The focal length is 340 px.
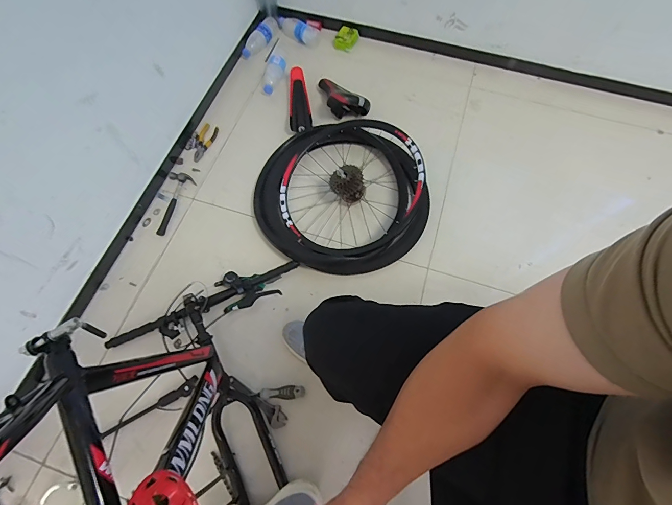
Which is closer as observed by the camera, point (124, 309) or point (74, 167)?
point (74, 167)

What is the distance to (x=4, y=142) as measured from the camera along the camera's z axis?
0.662 meters

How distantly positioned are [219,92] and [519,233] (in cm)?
119.7

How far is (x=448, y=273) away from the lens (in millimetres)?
1048

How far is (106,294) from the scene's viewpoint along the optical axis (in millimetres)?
982

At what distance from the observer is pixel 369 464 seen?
1.251 ft

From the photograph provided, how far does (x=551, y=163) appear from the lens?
4.061ft

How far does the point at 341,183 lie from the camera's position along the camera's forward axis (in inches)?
40.15

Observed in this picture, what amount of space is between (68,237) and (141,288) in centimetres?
22.2

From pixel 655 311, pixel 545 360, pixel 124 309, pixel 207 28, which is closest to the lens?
pixel 655 311

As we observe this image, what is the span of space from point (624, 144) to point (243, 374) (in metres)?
1.517

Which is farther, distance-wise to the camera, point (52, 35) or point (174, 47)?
point (174, 47)

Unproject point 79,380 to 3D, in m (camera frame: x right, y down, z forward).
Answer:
(-0.326, 0.162, 0.432)

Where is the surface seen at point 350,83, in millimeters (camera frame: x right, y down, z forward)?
(55, -640, 1289)

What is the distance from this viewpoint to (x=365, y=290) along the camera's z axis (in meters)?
1.021

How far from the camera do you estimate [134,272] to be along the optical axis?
1.014 metres

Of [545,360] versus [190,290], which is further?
[190,290]

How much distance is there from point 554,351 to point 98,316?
1.078 metres

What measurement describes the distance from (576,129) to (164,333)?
1.549 meters

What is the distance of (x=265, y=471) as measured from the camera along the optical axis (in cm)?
82.8

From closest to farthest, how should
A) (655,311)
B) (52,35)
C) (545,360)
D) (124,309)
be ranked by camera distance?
(655,311) < (545,360) < (52,35) < (124,309)

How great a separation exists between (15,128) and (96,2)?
13.49 inches

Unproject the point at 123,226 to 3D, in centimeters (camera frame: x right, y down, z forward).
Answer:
(-64.3, -7.9, 102.9)
